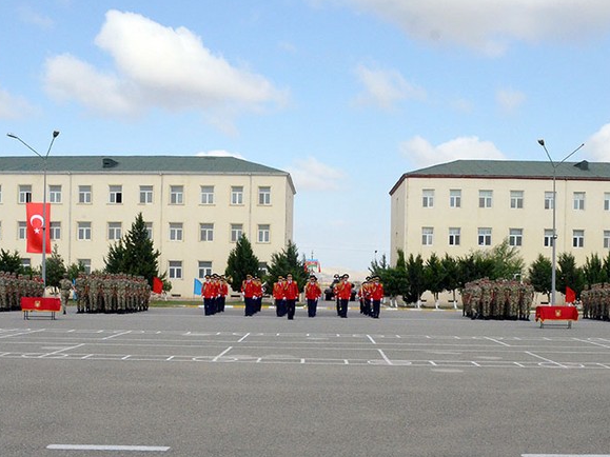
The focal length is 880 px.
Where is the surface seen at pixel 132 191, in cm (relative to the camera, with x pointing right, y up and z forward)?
(-1541, 333, 7865)

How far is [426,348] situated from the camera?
844 inches

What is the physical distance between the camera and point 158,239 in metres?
78.6

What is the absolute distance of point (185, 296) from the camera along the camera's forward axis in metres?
78.1

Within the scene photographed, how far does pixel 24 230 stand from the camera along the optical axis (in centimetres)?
7833

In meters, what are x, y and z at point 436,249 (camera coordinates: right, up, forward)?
(11.69, -1.83, 78.35)

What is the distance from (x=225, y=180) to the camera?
78754 mm

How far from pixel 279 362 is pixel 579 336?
1421cm

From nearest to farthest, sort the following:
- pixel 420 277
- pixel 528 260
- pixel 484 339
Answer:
pixel 484 339 < pixel 420 277 < pixel 528 260

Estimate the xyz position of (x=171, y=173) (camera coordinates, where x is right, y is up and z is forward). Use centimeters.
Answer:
(-1197, 494, 7886)

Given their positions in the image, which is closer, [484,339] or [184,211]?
[484,339]

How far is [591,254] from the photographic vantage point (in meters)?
77.5

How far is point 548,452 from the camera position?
320 inches

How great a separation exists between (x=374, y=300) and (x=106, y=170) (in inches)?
1746

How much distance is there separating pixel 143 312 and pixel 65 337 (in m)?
21.2

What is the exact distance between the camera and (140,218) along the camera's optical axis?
70.1 m

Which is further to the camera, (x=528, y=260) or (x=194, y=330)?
(x=528, y=260)

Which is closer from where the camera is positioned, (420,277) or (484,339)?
(484,339)

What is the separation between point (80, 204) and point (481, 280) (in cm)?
4704

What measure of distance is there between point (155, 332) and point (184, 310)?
75.9 feet

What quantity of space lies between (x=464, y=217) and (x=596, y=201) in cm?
1171

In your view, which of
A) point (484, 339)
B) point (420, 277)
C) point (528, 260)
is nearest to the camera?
point (484, 339)

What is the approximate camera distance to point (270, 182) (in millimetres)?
78769
